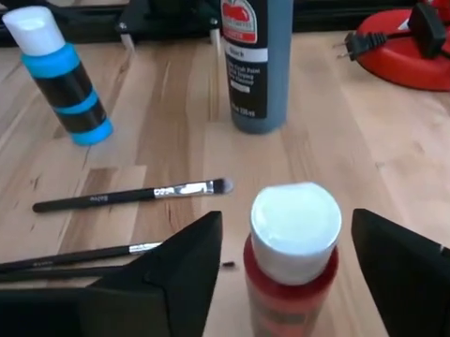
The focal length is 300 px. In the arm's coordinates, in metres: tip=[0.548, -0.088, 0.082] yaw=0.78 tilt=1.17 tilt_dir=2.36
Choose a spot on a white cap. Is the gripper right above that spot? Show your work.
White cap: at (293, 245)
Spot straight below the gripper: (293, 220)
Gap right in the image ≈ -0.002 m
Gap up in the image ≈ -0.021 m
Image right, in the arm's axes = (cos(yaw), sin(yaw)) = (cos(0.78), sin(0.78)) = (0.711, 0.703)
Image up, in the arm's axes = (-sin(yaw), cos(yaw)) = (-0.703, 0.711)
Move = gap right × image right + gap up × image up = -0.002 × (0.711, 0.703) + (-0.021) × (-0.703, 0.711) = (0.013, -0.016) m
Target = tip + move = (0.548, -0.088) + (0.013, -0.016) = (0.561, -0.104) m
Length of the move = √(0.013² + (-0.016)²) = 0.021 m
Lined up (within 0.02 m)? 0.021 ≥ 0.02, so no
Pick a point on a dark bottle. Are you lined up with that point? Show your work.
Dark bottle: at (258, 65)
Spot straight below the gripper: (293, 220)
Gap right in the image ≈ -0.016 m
Gap up in the image ≈ 0.138 m
Image right, in the arm's axes = (cos(yaw), sin(yaw)) = (cos(0.78), sin(0.78)) = (0.711, 0.703)
Image up, in the arm's axes = (-sin(yaw), cos(yaw)) = (-0.703, 0.711)
Move = gap right × image right + gap up × image up = -0.016 × (0.711, 0.703) + 0.138 × (-0.703, 0.711) = (-0.108, 0.087) m
Target = tip + move = (0.548, -0.088) + (-0.108, 0.087) = (0.440, -0.001) m
Length of the move = √((-0.108)² + 0.087²) = 0.139 m
Lined up (within 0.02 m)? 0.139 ≥ 0.02, so no
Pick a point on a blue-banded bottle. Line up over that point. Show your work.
Blue-banded bottle: at (59, 80)
Spot straight below the gripper: (293, 220)
Gap right in the image ≈ -0.156 m
Gap up in the image ≈ 0.131 m
Image right, in the arm's axes = (cos(yaw), sin(yaw)) = (cos(0.78), sin(0.78)) = (0.711, 0.703)
Image up, in the arm's axes = (-sin(yaw), cos(yaw)) = (-0.703, 0.711)
Move = gap right × image right + gap up × image up = -0.156 × (0.711, 0.703) + 0.131 × (-0.703, 0.711) = (-0.203, -0.017) m
Target = tip + move = (0.548, -0.088) + (-0.203, -0.017) = (0.345, -0.105) m
Length of the move = √((-0.203)² + (-0.017)²) = 0.204 m
Lined up to begin with (within 0.02 m)? 0.204 ≥ 0.02, so no
